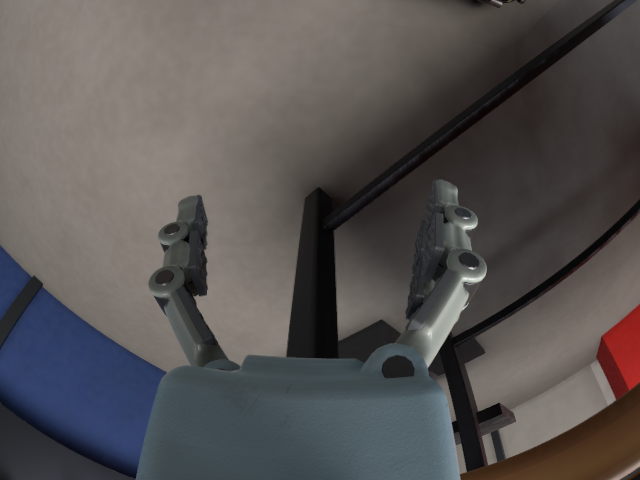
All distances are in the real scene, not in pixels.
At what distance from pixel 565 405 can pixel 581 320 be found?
5.994 ft

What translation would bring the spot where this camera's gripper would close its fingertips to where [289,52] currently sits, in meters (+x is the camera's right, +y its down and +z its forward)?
(-0.079, -0.490, 0.490)

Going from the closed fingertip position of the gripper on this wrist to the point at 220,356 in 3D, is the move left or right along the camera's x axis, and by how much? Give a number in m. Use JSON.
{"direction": "left", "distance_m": 0.027}

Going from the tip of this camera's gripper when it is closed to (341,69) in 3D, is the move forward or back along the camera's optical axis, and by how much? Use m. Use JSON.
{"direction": "forward", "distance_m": 0.518}

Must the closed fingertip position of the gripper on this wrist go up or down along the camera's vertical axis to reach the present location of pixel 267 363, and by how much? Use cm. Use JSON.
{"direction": "down", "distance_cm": 4.4}

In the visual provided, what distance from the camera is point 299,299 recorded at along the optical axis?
531 mm

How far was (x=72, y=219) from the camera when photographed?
3.138ft

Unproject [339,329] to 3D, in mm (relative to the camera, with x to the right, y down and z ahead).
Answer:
(96, 441, 1329)

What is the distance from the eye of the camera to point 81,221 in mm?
964

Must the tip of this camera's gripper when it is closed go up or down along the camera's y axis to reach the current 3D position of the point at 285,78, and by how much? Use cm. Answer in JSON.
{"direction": "up", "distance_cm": 43.0}

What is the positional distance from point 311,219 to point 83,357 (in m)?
1.917

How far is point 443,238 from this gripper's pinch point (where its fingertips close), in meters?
0.071

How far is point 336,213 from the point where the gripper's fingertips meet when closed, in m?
0.558

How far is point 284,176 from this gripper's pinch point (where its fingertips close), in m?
0.747

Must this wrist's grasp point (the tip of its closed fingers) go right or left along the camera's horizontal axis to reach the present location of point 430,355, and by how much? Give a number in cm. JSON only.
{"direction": "right", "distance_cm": 3.3}

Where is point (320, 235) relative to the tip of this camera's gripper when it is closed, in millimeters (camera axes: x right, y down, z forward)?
(5, 5, 524)

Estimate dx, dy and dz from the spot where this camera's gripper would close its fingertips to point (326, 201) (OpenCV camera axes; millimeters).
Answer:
(23, -101, 695)

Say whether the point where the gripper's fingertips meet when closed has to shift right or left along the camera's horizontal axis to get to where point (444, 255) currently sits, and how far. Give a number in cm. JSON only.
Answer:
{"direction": "right", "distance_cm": 4.8}

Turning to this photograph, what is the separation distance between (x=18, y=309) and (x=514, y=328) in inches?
126.78

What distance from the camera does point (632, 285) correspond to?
1234 millimetres
